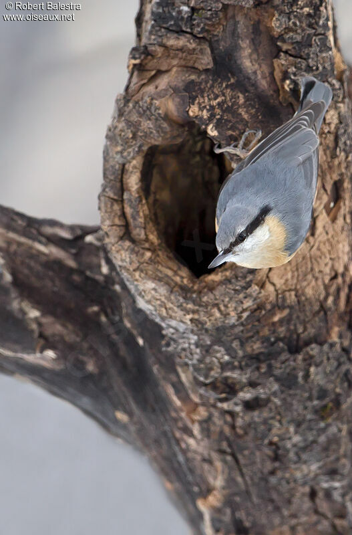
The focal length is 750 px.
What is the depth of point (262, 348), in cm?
47.0
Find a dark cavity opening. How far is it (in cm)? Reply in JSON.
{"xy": [186, 196], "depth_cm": 53.1}
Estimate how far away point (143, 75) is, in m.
0.440
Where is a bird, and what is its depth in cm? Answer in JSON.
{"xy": [274, 188], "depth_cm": 41.4}
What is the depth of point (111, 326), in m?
0.549
